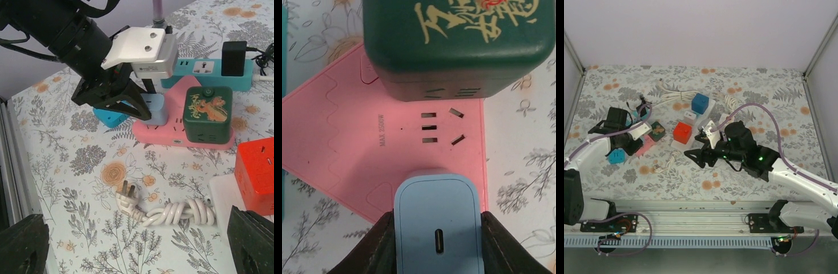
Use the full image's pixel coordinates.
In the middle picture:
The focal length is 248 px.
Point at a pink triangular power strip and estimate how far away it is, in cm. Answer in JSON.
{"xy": [339, 148], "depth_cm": 12.0}
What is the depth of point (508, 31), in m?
0.068
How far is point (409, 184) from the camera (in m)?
0.080
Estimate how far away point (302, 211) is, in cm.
16.8
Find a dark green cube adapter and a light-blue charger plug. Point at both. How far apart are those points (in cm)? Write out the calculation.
Dark green cube adapter: pixel (459, 43), depth: about 6.7 cm
Light-blue charger plug: pixel (437, 225), depth: about 7.9 cm
Difference in the image plane: about 5.4 cm
Depth difference = 7.9 - 6.7 = 1.2 cm
Distance = sqrt(difference in the image plane^2 + depth difference^2) = sqrt(5.4^2 + 1.2^2) = 5.5 cm
